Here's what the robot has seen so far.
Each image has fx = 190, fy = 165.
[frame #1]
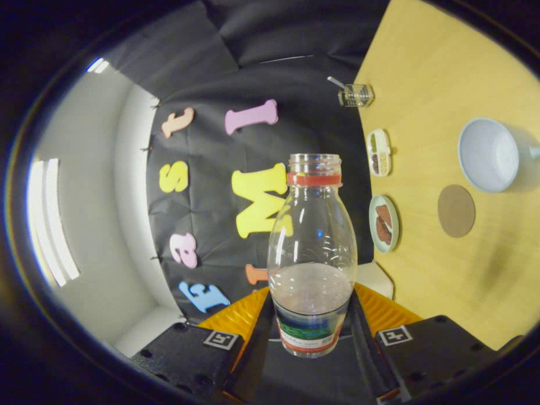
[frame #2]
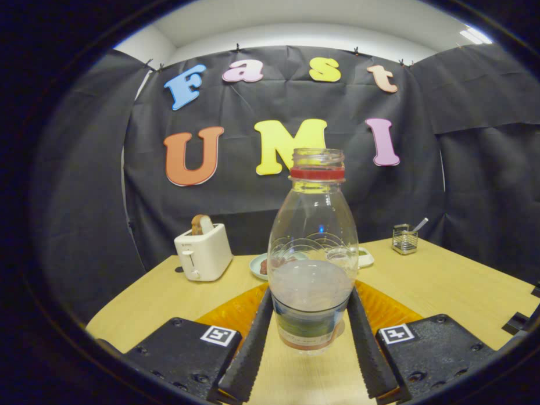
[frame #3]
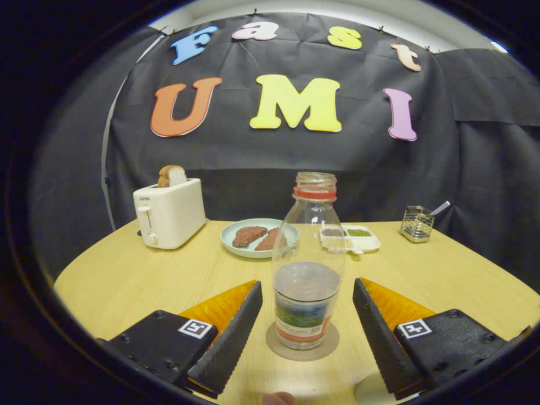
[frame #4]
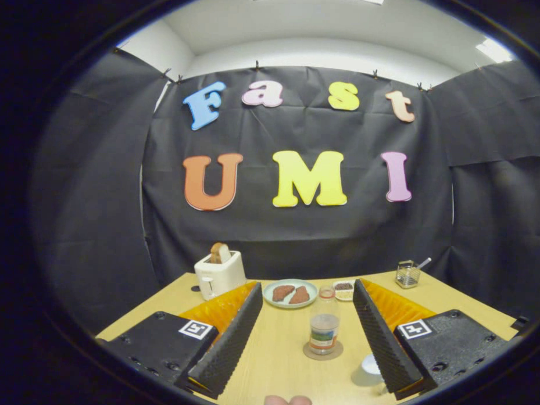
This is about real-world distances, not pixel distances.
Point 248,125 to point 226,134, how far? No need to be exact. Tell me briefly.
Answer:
Straight-line distance, point 248,125 to point 226,134: 5 inches.
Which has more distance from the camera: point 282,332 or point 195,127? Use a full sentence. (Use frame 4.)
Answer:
Between point 195,127 and point 282,332, the more distant from the lens is point 195,127.
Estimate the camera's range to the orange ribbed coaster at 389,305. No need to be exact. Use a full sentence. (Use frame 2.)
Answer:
The depth of the orange ribbed coaster at 389,305 is 3 inches.
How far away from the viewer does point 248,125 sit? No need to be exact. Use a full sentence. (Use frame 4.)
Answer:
Point 248,125 has a depth from the camera of 37 inches.
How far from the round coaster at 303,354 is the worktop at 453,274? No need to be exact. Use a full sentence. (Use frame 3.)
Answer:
The real-world distance between the worktop at 453,274 and the round coaster at 303,354 is approximately 15 inches.
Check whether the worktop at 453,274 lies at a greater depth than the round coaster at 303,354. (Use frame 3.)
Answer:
Yes.
